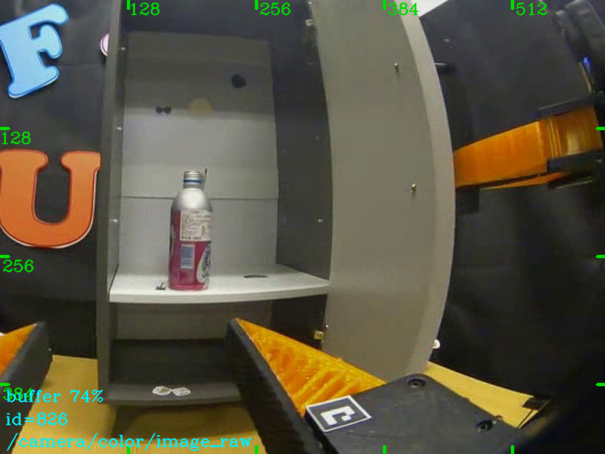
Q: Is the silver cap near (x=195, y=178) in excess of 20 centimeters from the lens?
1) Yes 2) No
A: 1) Yes
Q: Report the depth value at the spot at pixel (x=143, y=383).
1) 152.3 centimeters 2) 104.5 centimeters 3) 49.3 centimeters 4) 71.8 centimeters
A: 3) 49.3 centimeters
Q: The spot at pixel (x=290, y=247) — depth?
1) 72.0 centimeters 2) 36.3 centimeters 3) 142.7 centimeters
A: 1) 72.0 centimeters
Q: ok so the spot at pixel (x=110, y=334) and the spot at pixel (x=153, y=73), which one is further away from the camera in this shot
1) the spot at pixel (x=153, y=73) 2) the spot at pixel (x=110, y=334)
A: 1) the spot at pixel (x=153, y=73)
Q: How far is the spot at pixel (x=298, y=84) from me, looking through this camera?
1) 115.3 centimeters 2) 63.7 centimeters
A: 2) 63.7 centimeters
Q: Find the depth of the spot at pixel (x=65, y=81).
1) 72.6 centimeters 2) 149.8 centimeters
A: 1) 72.6 centimeters
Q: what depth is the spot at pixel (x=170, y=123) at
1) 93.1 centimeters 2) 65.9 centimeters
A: 2) 65.9 centimeters
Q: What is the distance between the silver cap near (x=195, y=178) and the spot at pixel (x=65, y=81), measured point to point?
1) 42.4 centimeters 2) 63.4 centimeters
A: 2) 63.4 centimeters
